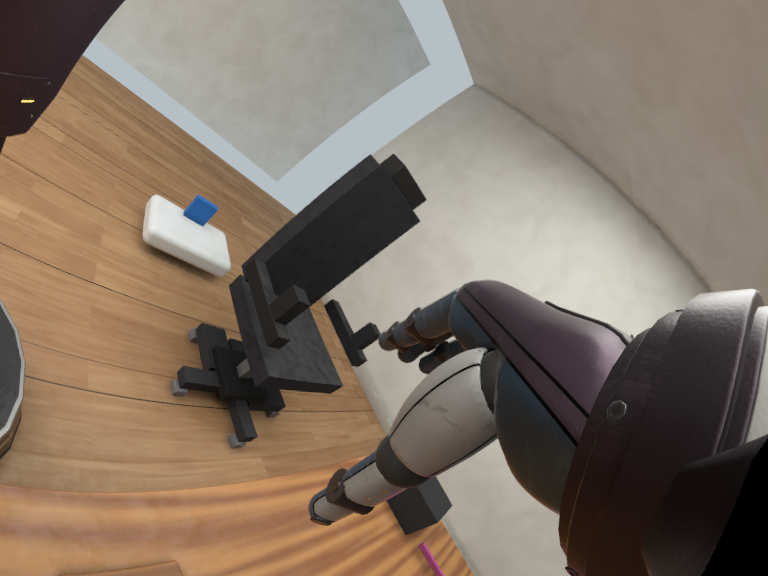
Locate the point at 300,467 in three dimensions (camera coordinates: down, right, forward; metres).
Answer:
(0.960, -0.446, 1.519)

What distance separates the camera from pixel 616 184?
2319 mm

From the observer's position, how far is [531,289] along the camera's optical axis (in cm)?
247.7

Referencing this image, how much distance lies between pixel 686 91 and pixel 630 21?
0.502 metres

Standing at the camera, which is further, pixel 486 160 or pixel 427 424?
pixel 486 160

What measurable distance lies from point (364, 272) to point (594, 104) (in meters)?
2.618

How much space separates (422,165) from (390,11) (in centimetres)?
233.3

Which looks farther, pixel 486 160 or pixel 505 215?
pixel 486 160

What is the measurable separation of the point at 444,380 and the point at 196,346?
1.704m

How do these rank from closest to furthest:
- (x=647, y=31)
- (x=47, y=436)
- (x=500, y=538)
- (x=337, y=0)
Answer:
(x=47, y=436) < (x=647, y=31) < (x=500, y=538) < (x=337, y=0)

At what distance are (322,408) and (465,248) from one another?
1.815 metres

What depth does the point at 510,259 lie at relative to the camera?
2634mm

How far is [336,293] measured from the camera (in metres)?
3.315

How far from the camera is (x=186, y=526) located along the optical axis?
0.297 m

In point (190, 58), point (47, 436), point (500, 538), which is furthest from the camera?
point (190, 58)

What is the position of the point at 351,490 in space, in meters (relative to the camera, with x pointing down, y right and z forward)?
(0.065, -0.010, 0.091)

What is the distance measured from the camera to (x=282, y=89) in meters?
3.545

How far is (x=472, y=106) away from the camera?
3.348 m

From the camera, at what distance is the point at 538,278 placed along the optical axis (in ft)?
8.124

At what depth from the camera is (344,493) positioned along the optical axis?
92 mm

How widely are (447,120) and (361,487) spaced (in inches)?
157.00

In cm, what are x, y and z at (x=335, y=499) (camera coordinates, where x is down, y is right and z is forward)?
(7.1, -1.6, 9.2)
